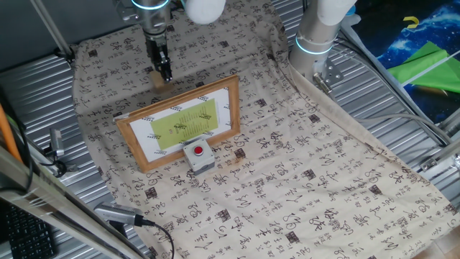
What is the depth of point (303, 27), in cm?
103.0
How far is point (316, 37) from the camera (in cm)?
102.1
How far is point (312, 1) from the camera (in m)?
0.95
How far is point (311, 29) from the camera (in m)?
1.01
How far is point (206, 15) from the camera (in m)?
0.81
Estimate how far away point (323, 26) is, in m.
0.98
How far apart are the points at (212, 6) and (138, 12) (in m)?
0.23
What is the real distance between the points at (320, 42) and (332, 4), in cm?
15.2
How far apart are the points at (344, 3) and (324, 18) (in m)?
0.07
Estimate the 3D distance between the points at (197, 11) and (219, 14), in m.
0.06
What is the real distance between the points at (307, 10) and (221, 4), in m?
0.32
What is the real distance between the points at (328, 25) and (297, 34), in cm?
12.5
